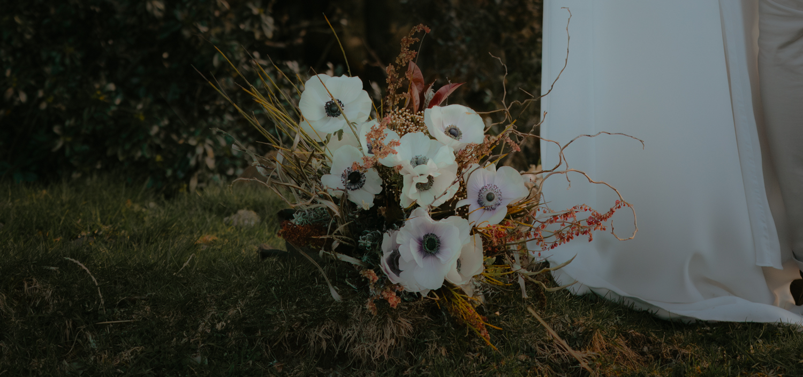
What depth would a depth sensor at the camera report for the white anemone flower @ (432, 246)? Its depth is about 79.8 cm.
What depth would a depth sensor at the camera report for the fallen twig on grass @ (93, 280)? Its depth is about 99.8 cm.
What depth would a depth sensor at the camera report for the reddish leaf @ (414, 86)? Its depth is about 90.4 cm.
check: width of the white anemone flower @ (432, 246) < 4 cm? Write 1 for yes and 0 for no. 0
